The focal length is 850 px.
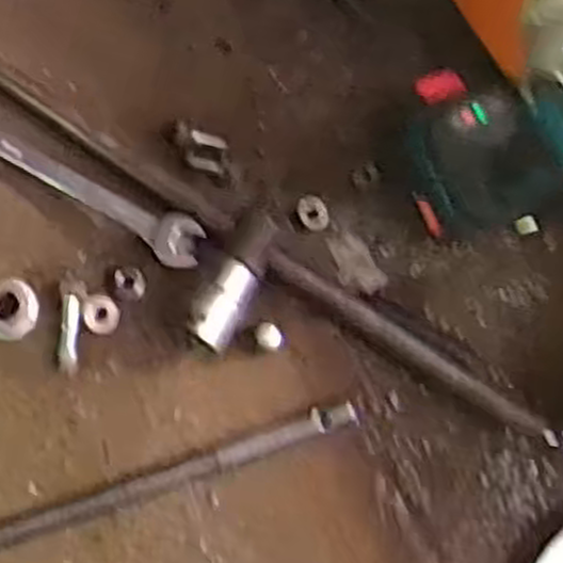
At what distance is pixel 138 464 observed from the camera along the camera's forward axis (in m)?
0.584

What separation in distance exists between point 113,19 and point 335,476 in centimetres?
36.4

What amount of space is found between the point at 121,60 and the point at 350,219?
207 mm

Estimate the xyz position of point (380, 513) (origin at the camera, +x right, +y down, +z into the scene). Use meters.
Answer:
(0.062, 0.151, 0.616)

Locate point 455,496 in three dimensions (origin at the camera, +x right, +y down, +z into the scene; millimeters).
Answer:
(111, 138, 617)

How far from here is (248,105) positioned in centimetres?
63.7

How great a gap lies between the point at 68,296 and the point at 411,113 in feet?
0.903

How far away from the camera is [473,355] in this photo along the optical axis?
62.9 centimetres

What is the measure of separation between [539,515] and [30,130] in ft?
1.406

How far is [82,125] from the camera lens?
1.947 ft

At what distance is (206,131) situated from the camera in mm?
614

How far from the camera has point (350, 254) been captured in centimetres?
63.0

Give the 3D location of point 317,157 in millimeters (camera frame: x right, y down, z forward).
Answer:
(26, -92, 631)

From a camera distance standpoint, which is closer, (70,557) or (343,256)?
(70,557)

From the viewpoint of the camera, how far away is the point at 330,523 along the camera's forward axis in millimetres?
608

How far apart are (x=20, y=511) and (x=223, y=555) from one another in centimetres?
13.6

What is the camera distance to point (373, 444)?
0.617 metres

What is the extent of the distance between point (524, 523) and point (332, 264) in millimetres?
204

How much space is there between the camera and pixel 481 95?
0.589 m
